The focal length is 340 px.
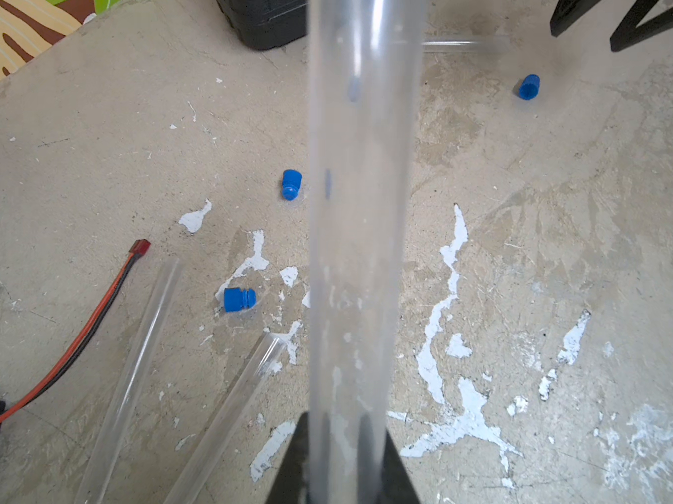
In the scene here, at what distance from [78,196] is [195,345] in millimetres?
182

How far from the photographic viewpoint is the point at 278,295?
0.819 ft

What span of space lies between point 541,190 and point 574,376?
13.6 cm

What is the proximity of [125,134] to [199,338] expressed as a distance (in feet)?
0.72

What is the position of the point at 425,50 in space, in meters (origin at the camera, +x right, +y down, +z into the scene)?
(0.096, -0.204, 0.357)

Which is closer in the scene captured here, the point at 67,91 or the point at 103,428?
the point at 103,428

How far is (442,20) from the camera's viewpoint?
0.38 metres

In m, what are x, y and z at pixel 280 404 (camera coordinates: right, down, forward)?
(-0.036, 0.091, 0.218)

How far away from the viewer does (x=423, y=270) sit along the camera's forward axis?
0.823 ft

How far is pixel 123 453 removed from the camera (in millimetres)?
212

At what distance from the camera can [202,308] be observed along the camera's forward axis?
249 millimetres

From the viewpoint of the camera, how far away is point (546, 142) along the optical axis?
0.29 metres

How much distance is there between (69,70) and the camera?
38.2cm

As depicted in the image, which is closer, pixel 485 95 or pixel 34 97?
pixel 485 95

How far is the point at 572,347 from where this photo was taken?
0.22 m

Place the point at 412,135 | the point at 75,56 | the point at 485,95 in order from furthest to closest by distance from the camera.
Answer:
the point at 75,56, the point at 485,95, the point at 412,135

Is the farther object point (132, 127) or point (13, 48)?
point (13, 48)

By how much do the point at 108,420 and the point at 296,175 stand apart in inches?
8.10

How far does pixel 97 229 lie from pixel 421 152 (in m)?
0.28

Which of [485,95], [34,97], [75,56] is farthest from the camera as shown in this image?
[75,56]

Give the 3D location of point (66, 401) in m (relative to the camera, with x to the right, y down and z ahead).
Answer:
(-0.179, 0.093, 0.227)

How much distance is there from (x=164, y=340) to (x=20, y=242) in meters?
0.16

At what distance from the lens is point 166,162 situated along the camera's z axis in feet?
1.02
